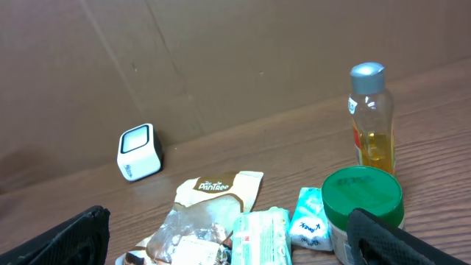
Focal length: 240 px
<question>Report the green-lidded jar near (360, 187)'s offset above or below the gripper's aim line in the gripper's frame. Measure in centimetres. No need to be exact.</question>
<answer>down 6 cm</answer>
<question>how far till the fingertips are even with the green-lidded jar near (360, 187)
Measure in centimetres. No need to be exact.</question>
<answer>about 10 cm</answer>
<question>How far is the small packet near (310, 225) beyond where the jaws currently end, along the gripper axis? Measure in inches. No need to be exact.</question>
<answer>about 5 in</answer>
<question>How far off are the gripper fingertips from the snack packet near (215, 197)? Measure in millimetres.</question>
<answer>about 288 mm</answer>
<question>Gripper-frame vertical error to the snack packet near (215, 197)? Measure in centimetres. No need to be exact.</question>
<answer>down 18 cm</answer>
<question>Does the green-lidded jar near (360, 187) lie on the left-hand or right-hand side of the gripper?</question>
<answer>right</answer>
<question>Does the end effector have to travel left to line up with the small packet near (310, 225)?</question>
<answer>no</answer>
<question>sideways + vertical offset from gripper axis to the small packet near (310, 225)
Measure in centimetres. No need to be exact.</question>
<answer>right 8 cm, down 13 cm</answer>
